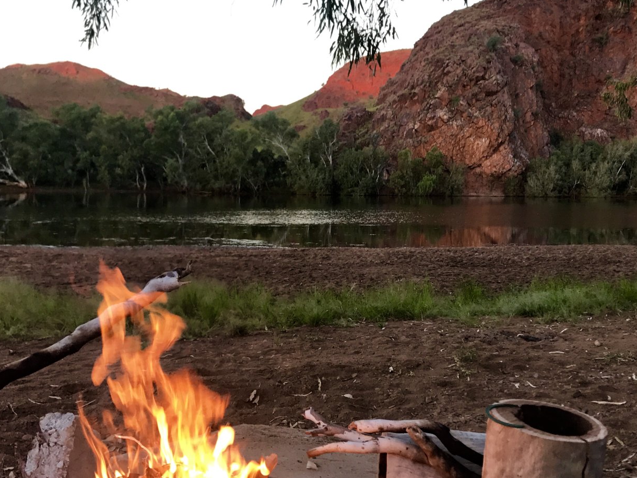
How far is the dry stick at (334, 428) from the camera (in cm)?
266.8
